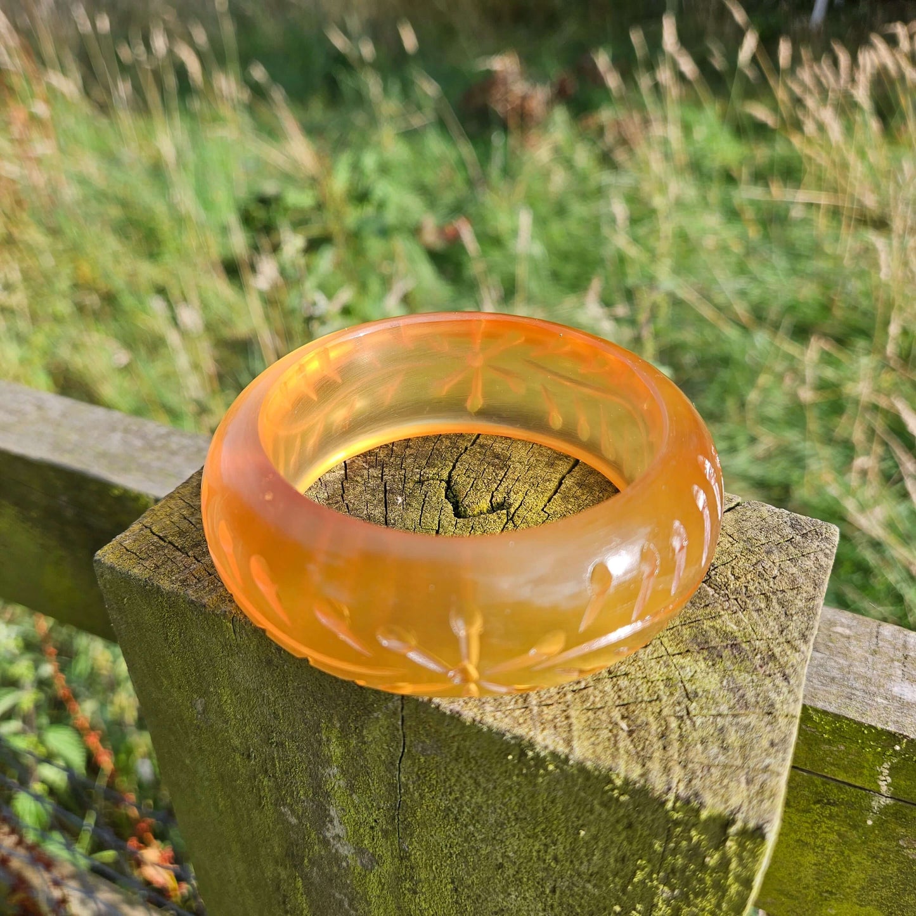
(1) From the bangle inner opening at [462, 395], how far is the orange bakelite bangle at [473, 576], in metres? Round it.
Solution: 0.07
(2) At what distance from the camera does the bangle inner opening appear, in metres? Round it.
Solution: 0.25
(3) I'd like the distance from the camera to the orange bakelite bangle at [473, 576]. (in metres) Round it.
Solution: 0.18
